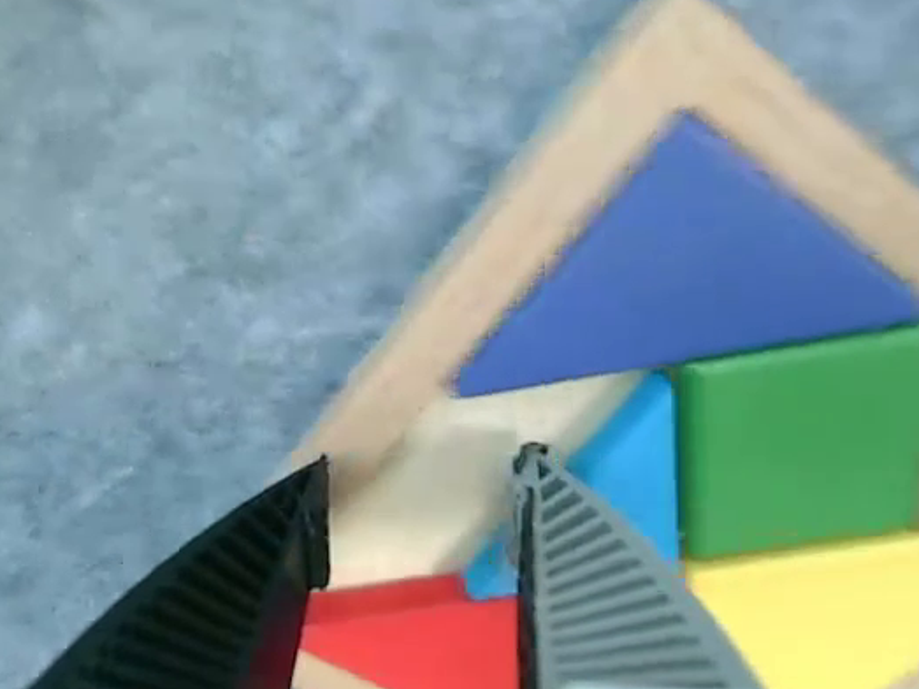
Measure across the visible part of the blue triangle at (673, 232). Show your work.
Actual span: about 3.0 cm
Endpoints: (658, 142), (695, 357)
Apparent span = sqrt((695 - 658)^2 + (357 - 142)^2) = 218 px
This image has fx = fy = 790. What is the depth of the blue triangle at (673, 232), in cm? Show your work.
Depth = focal length * actual span / apparent span = 790 * 3.0 / 218 = 10.9 cm
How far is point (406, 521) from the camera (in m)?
0.132
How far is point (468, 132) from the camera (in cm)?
10.7
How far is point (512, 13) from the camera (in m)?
0.100
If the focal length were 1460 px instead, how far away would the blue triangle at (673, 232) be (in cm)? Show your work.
Depth = focal length * actual span / apparent span = 1460 * 3.0 / 218 = 20.1 cm
